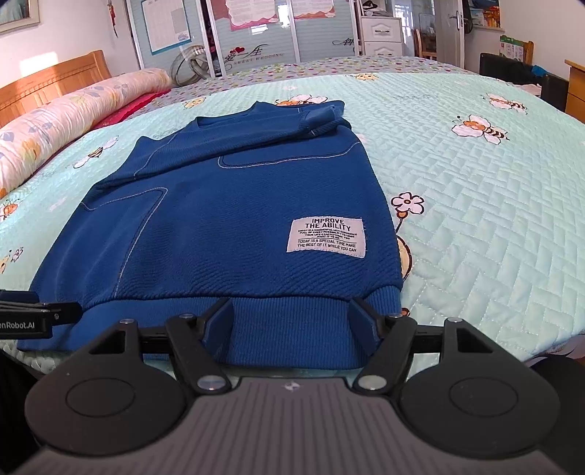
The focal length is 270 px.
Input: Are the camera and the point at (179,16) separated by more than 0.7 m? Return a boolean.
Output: True
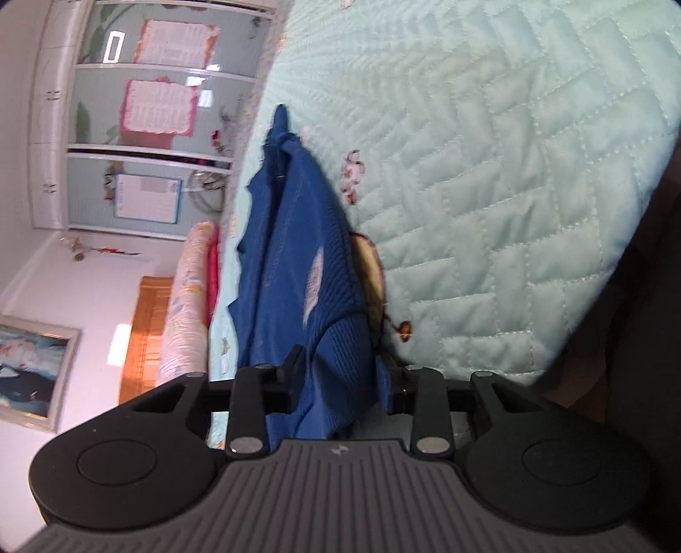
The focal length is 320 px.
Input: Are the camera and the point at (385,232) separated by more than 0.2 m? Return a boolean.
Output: False
